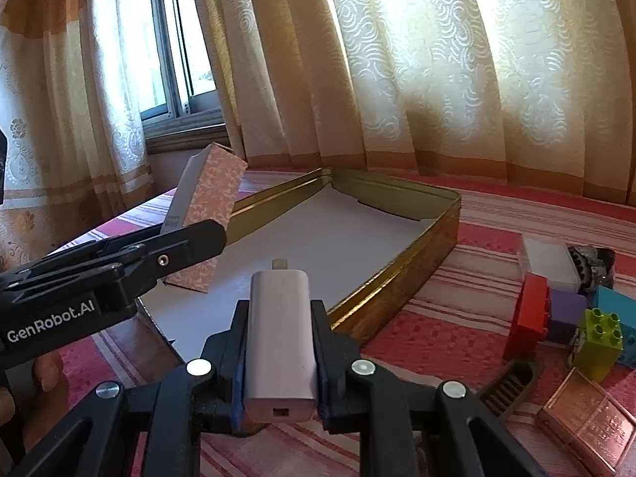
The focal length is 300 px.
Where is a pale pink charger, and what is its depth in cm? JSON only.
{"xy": [281, 340], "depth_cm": 8.5}
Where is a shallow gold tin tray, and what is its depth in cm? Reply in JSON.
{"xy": [401, 271], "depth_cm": 19.0}
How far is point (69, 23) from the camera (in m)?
0.761
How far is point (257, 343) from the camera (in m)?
0.085
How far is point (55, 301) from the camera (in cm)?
7.2
